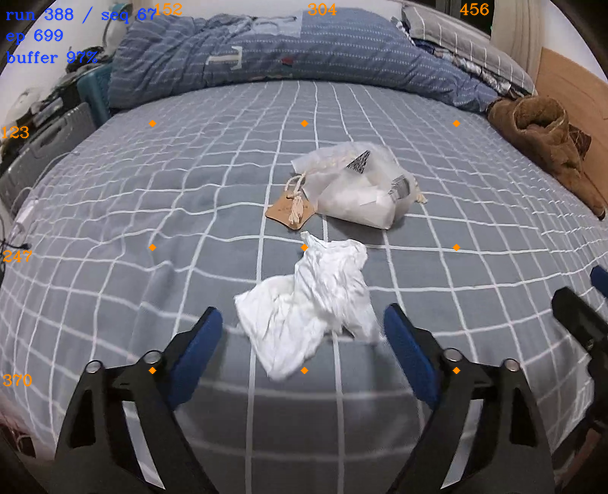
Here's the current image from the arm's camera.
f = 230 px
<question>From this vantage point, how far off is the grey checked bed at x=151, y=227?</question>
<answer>~184mm</answer>
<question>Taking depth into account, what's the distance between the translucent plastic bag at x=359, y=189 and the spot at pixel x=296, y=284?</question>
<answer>~88mm</answer>
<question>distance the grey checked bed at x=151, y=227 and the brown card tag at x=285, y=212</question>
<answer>~127mm</answer>
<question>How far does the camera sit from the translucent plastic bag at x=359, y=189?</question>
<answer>~168mm</answer>
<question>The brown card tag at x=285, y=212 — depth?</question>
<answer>~191mm</answer>
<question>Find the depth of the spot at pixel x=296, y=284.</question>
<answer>~131mm</answer>
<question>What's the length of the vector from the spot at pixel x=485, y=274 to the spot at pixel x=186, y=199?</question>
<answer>~291mm</answer>
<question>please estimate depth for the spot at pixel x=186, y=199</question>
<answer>~211mm</answer>
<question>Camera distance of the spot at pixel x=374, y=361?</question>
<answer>~123mm</answer>
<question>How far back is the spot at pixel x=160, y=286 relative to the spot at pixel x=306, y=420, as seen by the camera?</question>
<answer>~43mm</answer>
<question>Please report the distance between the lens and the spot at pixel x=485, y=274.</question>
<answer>~158mm</answer>
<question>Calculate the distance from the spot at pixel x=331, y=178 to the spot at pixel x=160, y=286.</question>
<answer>~156mm</answer>
